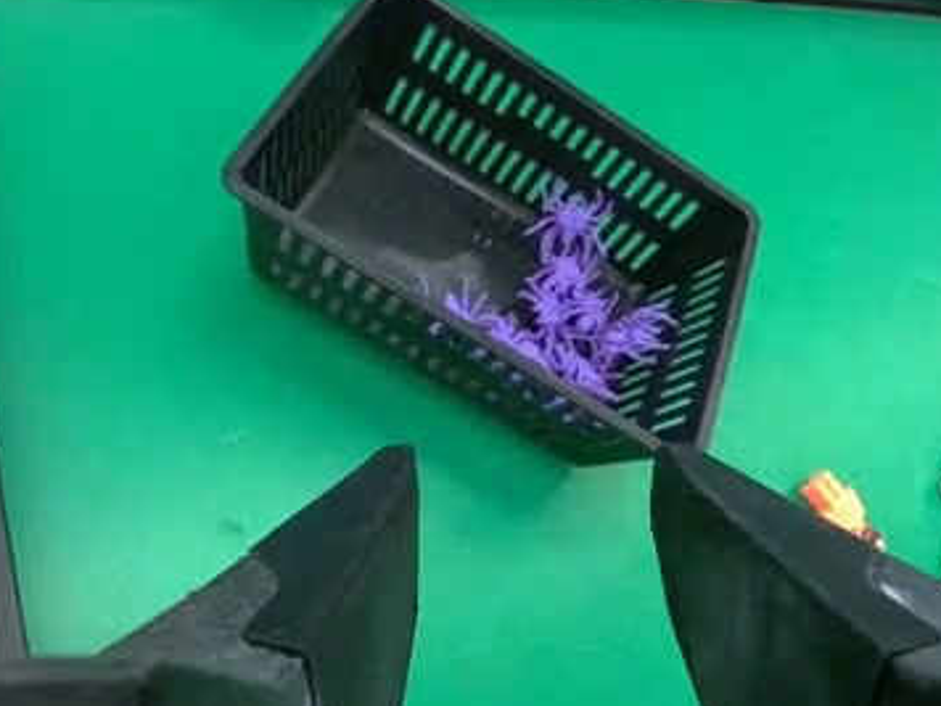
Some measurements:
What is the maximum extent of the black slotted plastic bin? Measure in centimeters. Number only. 15.5
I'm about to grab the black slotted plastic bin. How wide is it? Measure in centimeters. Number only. 10.8
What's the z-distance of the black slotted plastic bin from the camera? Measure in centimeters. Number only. 28.7
